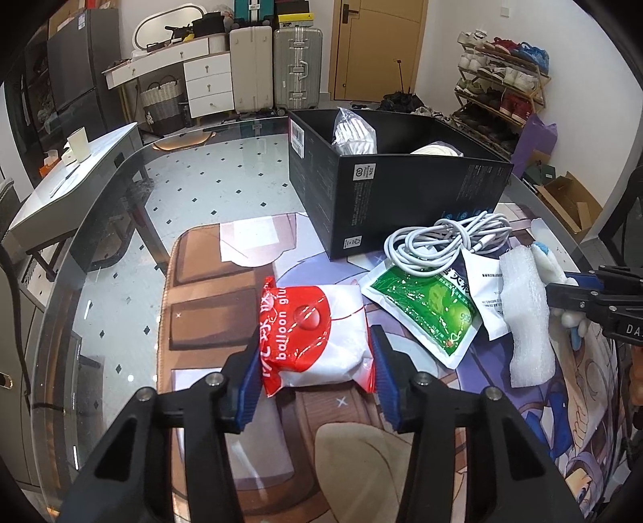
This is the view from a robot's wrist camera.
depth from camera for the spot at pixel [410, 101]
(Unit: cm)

181.1 cm from the camera.

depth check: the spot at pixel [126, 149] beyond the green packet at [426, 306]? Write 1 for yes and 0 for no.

1

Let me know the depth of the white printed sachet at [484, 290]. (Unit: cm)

13.4 cm, roughly.

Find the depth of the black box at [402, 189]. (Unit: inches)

Somewhere near 5.6 in.

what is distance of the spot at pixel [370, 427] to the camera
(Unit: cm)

10.4 cm or so.

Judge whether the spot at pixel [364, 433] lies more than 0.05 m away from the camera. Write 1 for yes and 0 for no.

1

